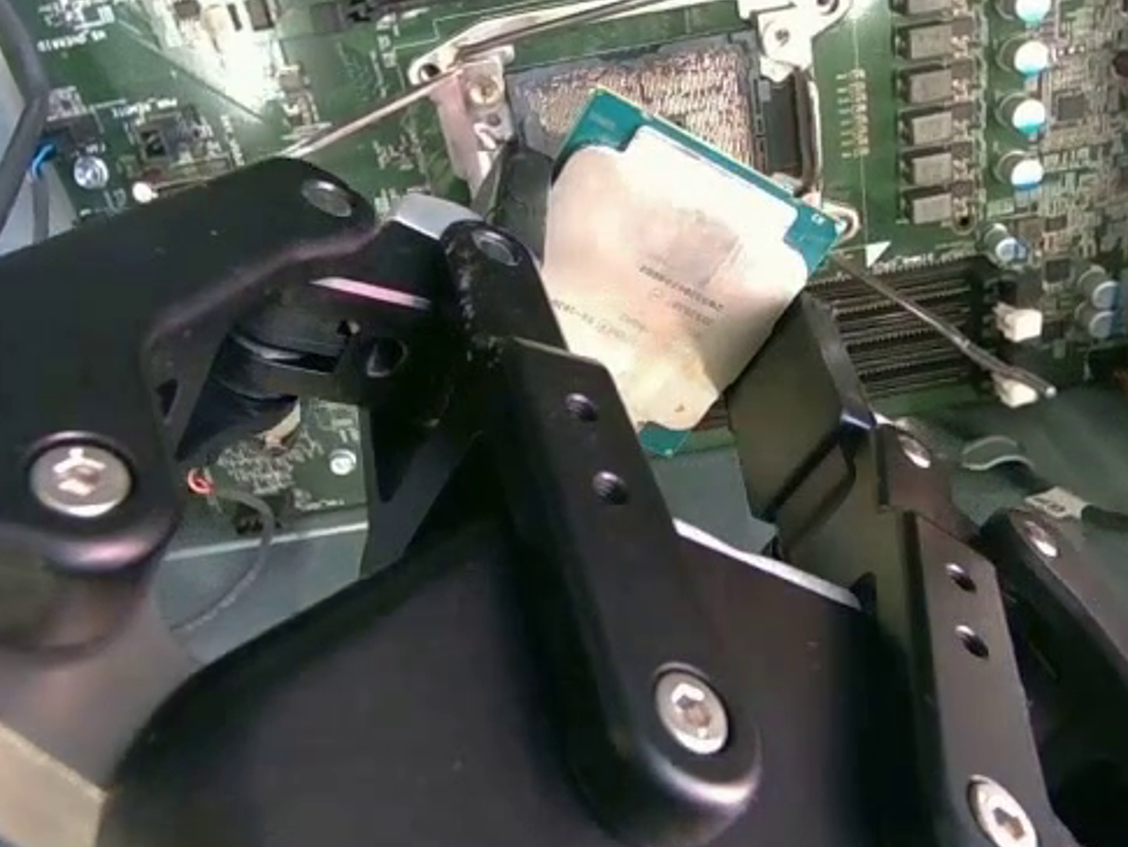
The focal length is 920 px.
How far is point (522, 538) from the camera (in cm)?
7.5
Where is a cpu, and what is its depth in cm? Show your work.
Location: (668, 285)
Edges: (553, 177), (760, 344)
Span in pixels = sqrt((760 - 553)**2 + (344 - 177)**2) = 266 px
Physical span ~ 4.3 cm
Distance = focal length * physical span / span in pixels = 920 * 4.3 / 266 = 14.9 cm
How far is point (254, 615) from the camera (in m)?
0.24
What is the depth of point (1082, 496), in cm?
22.9
